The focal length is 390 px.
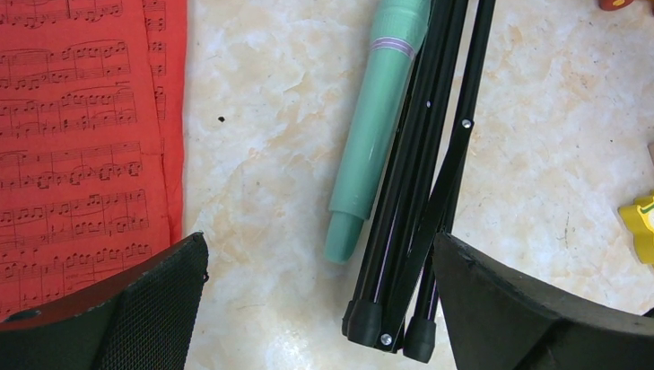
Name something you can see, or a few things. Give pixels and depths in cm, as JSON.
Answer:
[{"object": "legs", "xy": [423, 183], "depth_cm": 25.2}, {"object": "pages", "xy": [41, 139], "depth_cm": 27.4}, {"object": "mint-green microphone", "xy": [378, 120], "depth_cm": 29.0}]

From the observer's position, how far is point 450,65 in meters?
0.28

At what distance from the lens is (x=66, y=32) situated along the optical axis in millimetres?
287

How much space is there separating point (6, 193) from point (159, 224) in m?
0.11

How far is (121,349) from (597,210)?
39.7 cm

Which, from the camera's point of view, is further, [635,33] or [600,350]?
[635,33]

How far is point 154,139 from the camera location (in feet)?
0.94

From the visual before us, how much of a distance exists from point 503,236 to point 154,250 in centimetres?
27.9

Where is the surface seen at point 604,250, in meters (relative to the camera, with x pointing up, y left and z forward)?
(-0.058, -0.247, 0.346)

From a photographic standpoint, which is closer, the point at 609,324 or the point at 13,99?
the point at 609,324

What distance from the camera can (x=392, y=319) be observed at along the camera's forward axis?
228mm

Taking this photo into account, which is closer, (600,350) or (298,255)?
(600,350)

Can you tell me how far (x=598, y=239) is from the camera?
0.35 metres

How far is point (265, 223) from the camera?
0.969 ft

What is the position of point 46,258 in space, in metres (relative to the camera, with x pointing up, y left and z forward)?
(-0.050, 0.194, 0.260)

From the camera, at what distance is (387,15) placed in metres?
0.31

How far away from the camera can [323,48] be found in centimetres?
33.2

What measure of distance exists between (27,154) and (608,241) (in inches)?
18.86
